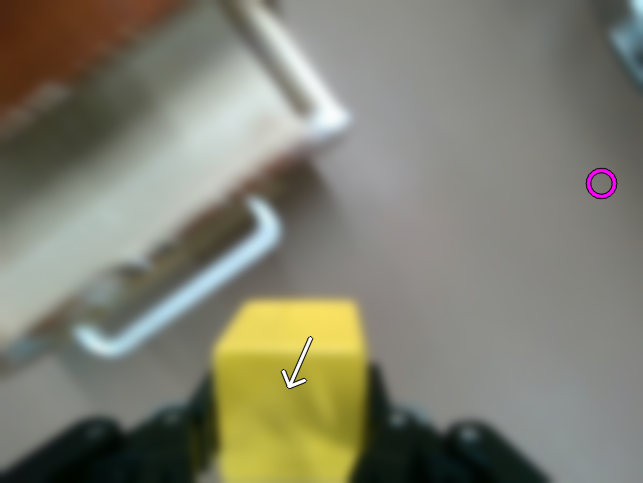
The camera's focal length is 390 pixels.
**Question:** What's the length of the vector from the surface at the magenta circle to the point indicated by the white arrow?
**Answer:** ~45.5cm.

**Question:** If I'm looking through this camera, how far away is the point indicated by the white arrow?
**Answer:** ~12.6cm.

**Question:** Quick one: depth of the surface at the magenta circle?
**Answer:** ~42.9cm.

